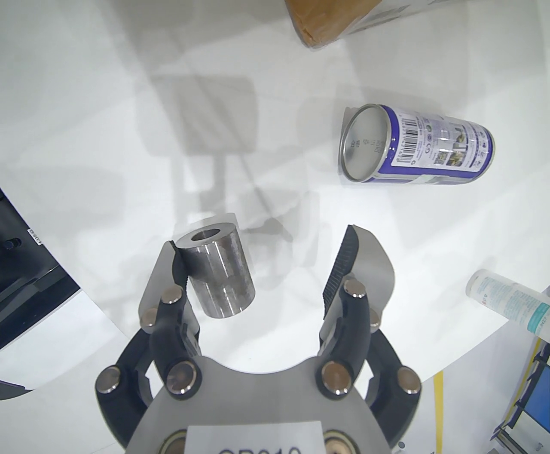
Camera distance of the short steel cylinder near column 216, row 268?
11.4 cm

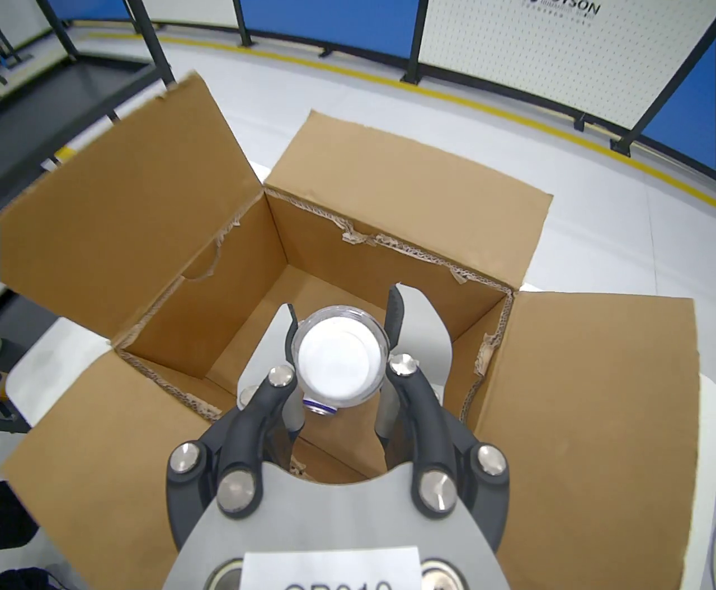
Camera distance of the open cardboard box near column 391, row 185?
29.7 cm

